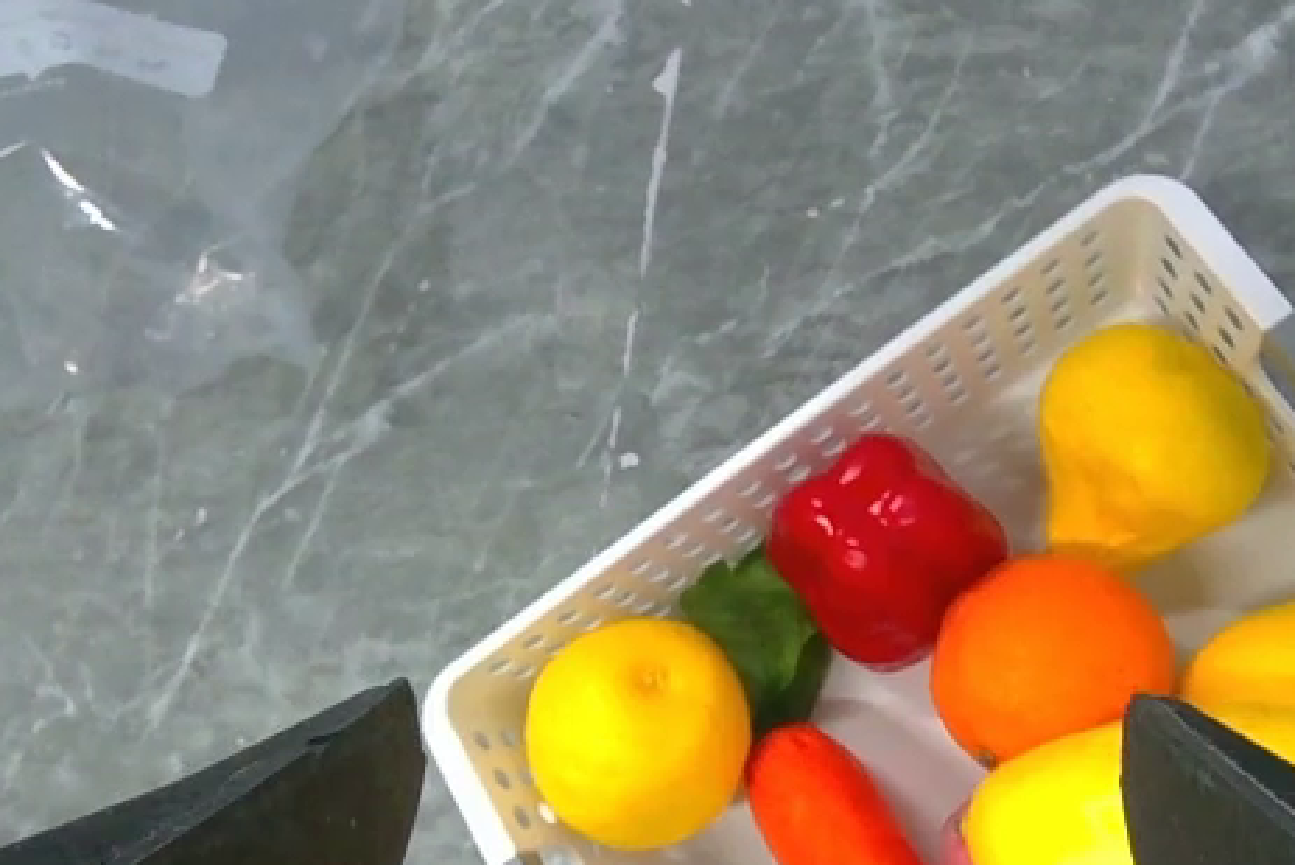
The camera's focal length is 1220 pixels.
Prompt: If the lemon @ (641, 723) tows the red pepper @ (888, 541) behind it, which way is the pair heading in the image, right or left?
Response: left

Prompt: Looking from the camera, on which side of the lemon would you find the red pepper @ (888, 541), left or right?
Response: right

